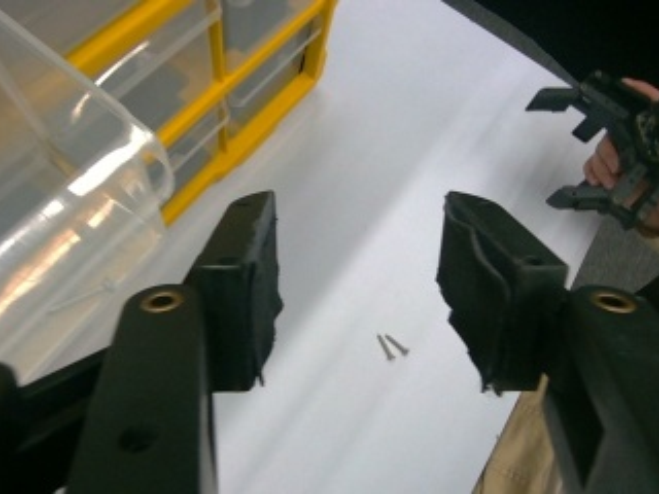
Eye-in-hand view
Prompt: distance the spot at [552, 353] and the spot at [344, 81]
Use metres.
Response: I'd say 0.448 m.

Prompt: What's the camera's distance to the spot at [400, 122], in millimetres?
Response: About 478 mm.

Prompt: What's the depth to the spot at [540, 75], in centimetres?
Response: It's roughly 53.4 cm from the lens.

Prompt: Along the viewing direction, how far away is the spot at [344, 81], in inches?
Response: I'd say 19.0 in.

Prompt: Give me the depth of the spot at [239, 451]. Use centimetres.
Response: Approximately 34.6 cm.

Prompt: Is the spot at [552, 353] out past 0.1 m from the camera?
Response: no

